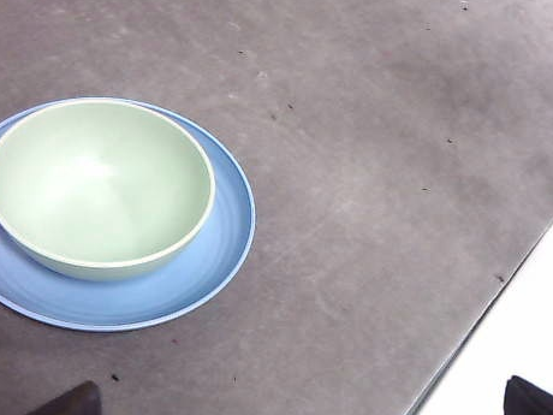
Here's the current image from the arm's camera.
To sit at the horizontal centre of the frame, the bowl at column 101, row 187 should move right.
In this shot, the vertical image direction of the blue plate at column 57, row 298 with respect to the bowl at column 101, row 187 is down.
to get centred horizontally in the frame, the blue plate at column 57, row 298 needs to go right.
